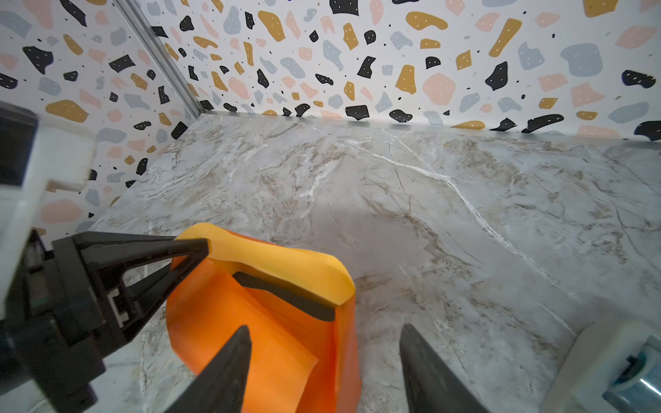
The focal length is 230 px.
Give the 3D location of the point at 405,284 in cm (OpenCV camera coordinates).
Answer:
(10.7, 9.9, 30.9)

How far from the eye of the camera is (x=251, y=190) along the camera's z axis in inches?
18.56

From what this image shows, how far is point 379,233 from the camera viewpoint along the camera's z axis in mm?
360

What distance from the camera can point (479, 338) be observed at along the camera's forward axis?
26.1 centimetres

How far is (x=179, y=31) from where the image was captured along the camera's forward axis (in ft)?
1.845

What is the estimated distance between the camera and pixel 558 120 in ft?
1.346

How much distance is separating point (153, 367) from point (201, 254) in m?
0.239

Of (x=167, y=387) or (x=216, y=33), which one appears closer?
(x=167, y=387)

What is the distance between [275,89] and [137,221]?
0.421 metres

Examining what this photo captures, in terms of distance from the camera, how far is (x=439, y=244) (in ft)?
1.087

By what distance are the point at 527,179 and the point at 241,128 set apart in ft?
2.010

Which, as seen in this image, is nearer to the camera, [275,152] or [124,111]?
[275,152]

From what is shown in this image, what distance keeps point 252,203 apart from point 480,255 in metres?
0.383

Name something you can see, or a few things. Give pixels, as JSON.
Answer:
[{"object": "gift box", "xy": [286, 295]}]

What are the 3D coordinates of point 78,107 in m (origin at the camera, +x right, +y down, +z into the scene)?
(-0.548, -0.201, 0.513)

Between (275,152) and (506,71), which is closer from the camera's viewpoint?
(506,71)

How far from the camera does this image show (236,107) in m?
0.690

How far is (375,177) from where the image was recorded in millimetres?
427
